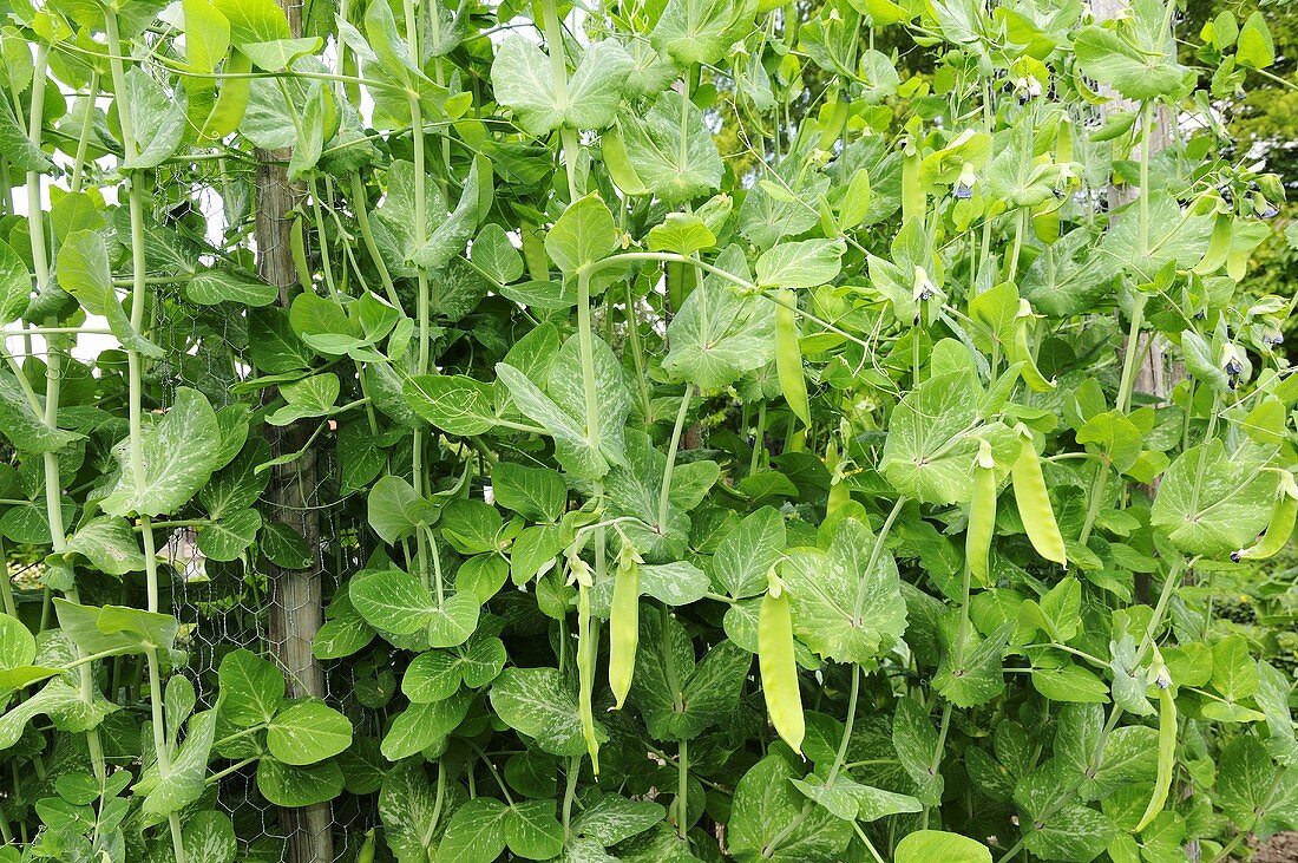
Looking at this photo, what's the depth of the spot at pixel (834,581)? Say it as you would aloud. fifty-six centimetres
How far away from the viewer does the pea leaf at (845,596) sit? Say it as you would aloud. fifty-six centimetres
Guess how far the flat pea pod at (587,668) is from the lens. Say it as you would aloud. forty-nine centimetres
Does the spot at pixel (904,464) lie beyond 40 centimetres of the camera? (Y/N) Y
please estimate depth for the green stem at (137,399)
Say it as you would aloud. fifty-seven centimetres
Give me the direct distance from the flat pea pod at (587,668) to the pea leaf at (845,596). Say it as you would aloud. fourteen centimetres
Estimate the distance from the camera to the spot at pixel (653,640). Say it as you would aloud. sixty-three centimetres
